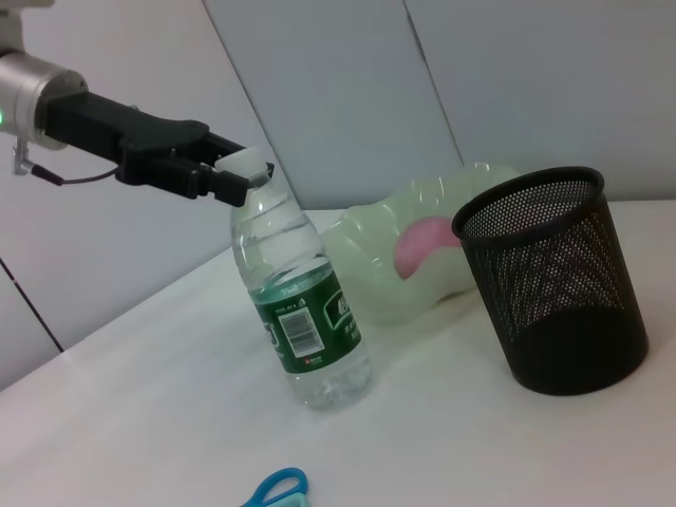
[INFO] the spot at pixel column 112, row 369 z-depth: 69.9 centimeters
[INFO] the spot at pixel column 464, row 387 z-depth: 40.4 centimeters
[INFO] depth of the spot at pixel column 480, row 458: 34.1 centimeters
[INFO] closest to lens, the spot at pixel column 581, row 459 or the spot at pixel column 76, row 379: The spot at pixel column 581, row 459
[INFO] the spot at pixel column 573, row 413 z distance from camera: 34.3 centimeters
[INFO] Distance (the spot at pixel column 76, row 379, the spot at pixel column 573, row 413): 56.1 centimeters
